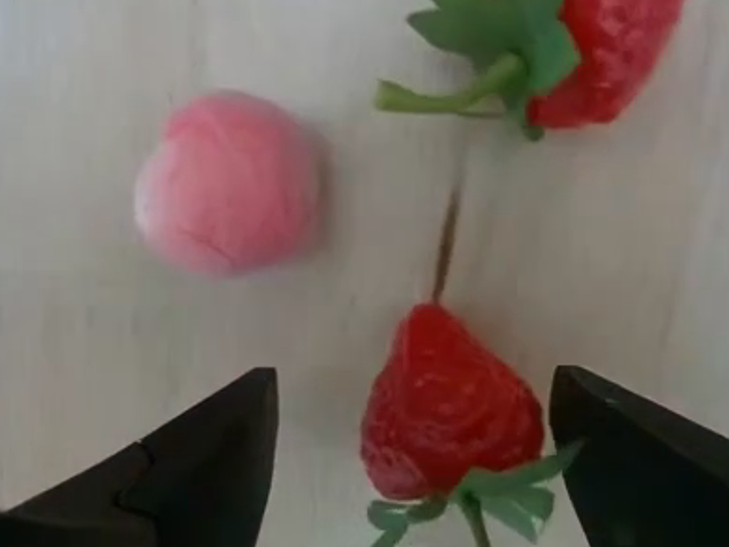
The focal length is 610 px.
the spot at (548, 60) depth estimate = 8.3 cm.
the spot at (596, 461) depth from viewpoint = 7.9 cm.
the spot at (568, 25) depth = 8.3 cm.
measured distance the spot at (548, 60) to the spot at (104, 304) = 8.9 cm.
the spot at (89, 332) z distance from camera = 11.7 cm.
